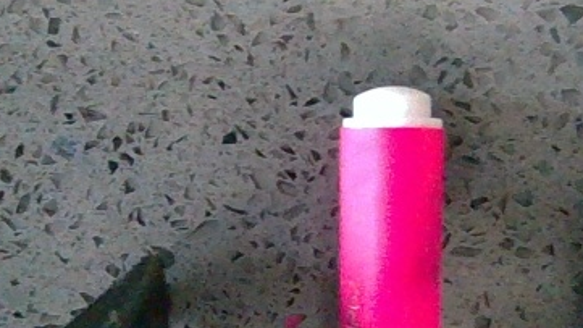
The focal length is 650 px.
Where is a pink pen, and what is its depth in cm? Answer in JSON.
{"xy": [390, 152], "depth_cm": 8.9}
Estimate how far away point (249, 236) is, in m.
0.102
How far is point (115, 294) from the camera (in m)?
0.088
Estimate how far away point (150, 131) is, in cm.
10.2
